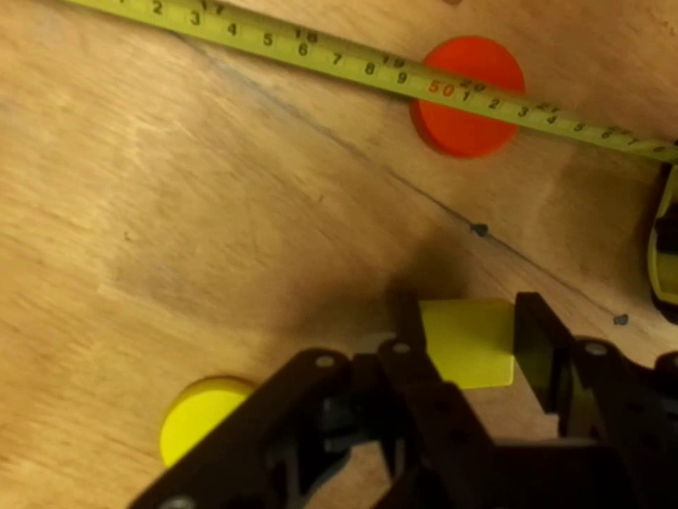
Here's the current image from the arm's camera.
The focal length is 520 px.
How far does the camera sit from the surface at 359,336, in centimeters? A rough figure will do.

around 18 cm

Can you estimate how far the yellow disc @ 200,416 is from the tape blade @ 338,54, in centimeters? A rough figure will do.

around 12 cm

depth of the yellow square @ 467,346
Answer in centimeters. A rough figure will do.

around 16 cm

Work out how far the yellow square @ 467,346 is from the surface at 359,336. Answer in centimeters. A rough figure will do.

around 4 cm

I want to know how far the surface at 533,140 is from the surface at 81,32. Answer in centimeters. A rough figure will do.

around 14 cm

